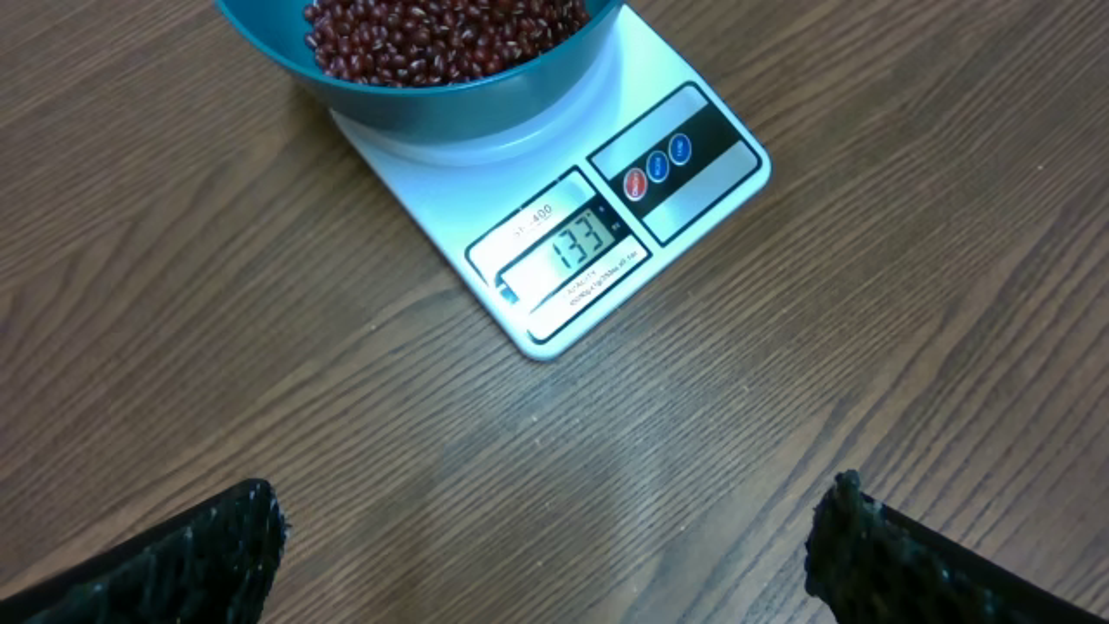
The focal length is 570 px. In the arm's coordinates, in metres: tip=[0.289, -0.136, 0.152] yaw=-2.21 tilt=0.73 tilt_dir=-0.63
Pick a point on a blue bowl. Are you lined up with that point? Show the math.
Blue bowl: pixel (456, 111)
Going straight down, the gripper lands at: (559, 486)
Gap right in the picture ~ -0.036 m
Gap up in the picture ~ 0.129 m
Picture right, in the arm's axes = (cos(yaw), sin(yaw)) = (cos(-2.21), sin(-2.21)) = (-0.597, -0.803)
Picture up, in the arm's axes = (-sin(yaw), cos(yaw)) = (0.803, -0.597)
Move = gap right * picture right + gap up * picture up = -0.036 * (-0.597, -0.803) + 0.129 * (0.803, -0.597) = (0.125, -0.048) m
New position = tip + move = (0.289, -0.136) + (0.125, -0.048) = (0.414, -0.184) m
Length of the move = sqrt(0.125**2 + (-0.048)**2) = 0.134 m
Lined up (within 0.02 m)? 0.134 >= 0.02, so no
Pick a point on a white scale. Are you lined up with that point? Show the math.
White scale: pixel (560, 205)
Going straight down, the gripper lands at: (559, 486)
Gap right in the picture ~ 0.001 m
Gap up in the picture ~ 0.125 m
Picture right, in the arm's axes = (cos(yaw), sin(yaw)) = (cos(-2.21), sin(-2.21)) = (-0.597, -0.803)
Picture up, in the arm's axes = (-sin(yaw), cos(yaw)) = (0.803, -0.597)
Move = gap right * picture right + gap up * picture up = 0.001 * (-0.597, -0.803) + 0.125 * (0.803, -0.597) = (0.100, -0.075) m
New position = tip + move = (0.289, -0.136) + (0.100, -0.075) = (0.389, -0.211) m
Length of the move = sqrt(0.100**2 + (-0.075)**2) = 0.125 m
Lined up (within 0.02 m)? 0.125 >= 0.02, so no
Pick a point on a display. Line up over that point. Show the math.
Display: pixel (579, 241)
Going straight down, the gripper lands at: (559, 486)
Gap right in the picture ~ 0.009 m
Gap up in the picture ~ 0.109 m
Picture right, in the arm's axes = (cos(yaw), sin(yaw)) = (cos(-2.21), sin(-2.21)) = (-0.597, -0.803)
Picture up, in the arm's axes = (-sin(yaw), cos(yaw)) = (0.803, -0.597)
Move = gap right * picture right + gap up * picture up = 0.009 * (-0.597, -0.803) + 0.109 * (0.803, -0.597) = (0.082, -0.072) m
New position = tip + move = (0.289, -0.136) + (0.082, -0.072) = (0.371, -0.208) m
Length of the move = sqrt(0.082**2 + (-0.072)**2) = 0.109 m
Lined up to begin with (within 0.02 m)? 0.109 >= 0.02, so no
